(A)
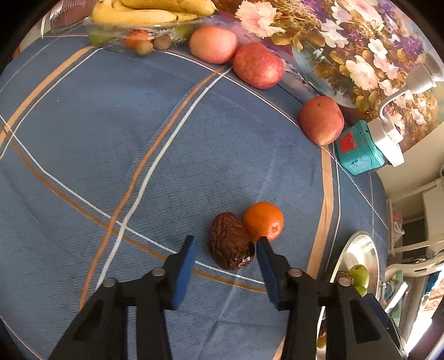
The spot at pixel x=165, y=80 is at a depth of 6 inches.
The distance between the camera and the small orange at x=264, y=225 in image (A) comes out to 5 inches.
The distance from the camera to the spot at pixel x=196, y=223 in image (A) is 5 inches.
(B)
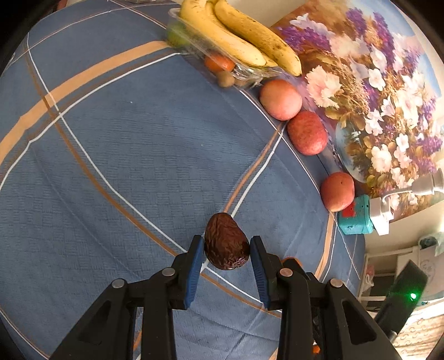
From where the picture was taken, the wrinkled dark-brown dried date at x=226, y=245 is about 5 inches away.
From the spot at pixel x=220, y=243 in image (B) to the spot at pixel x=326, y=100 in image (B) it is 12 inches.
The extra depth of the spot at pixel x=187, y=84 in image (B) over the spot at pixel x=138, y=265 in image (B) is 2 inches.
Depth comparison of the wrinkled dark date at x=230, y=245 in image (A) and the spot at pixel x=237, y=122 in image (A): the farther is the spot at pixel x=237, y=122 in image (A).
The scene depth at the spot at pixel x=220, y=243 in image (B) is 5 inches.
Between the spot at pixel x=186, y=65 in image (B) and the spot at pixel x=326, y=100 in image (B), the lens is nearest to the spot at pixel x=186, y=65 in image (B).
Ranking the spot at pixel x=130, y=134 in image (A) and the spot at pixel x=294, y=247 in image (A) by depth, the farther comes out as the spot at pixel x=294, y=247 in image (A).
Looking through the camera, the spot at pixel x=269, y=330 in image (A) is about 5 inches away.
